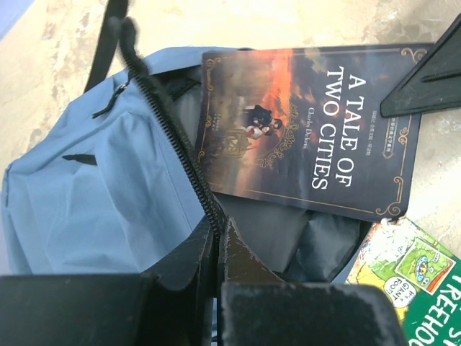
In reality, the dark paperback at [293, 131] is 20.3 centimetres wide.
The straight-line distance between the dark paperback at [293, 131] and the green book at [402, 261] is 16.3 centimetres.
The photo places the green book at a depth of 26.7 centimetres.
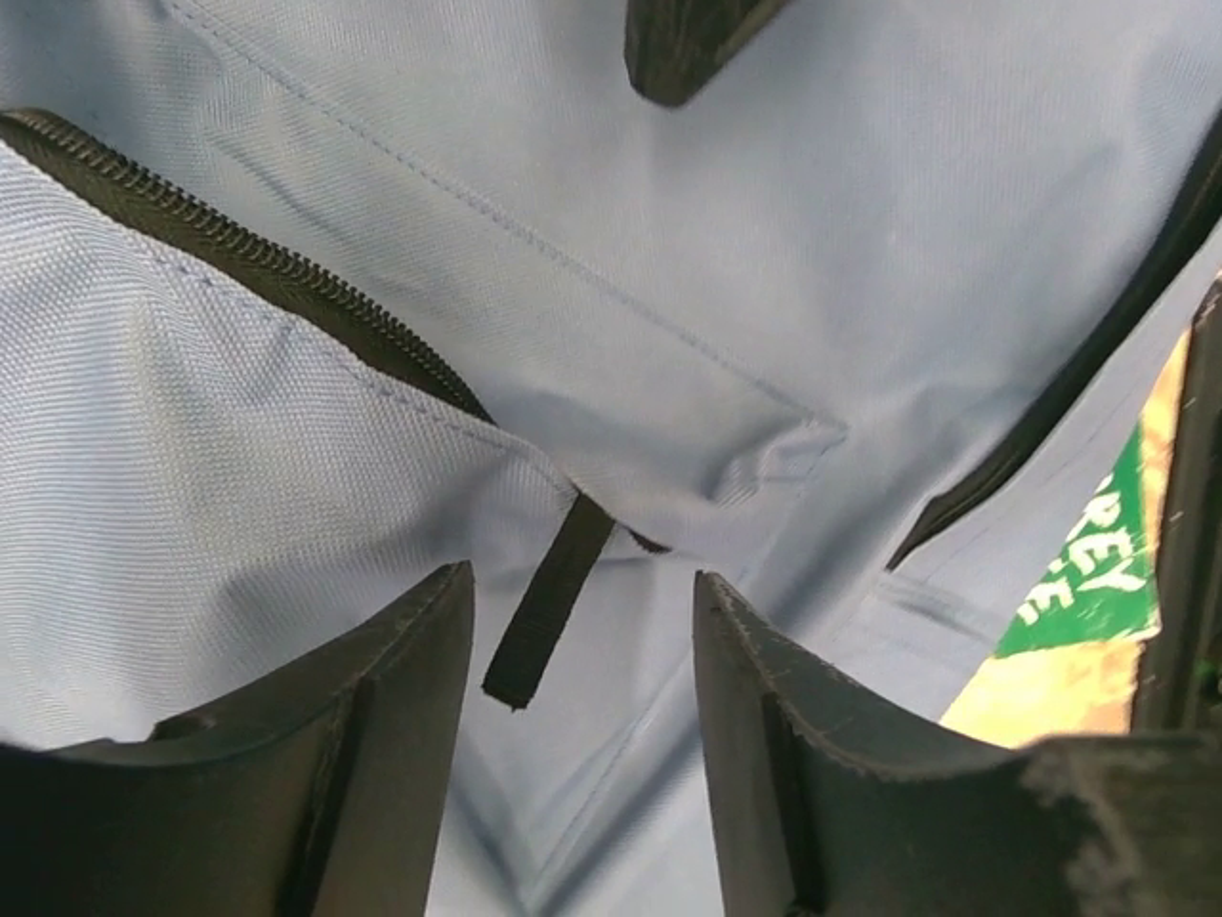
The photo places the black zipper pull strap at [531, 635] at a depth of 14.0 centimetres.
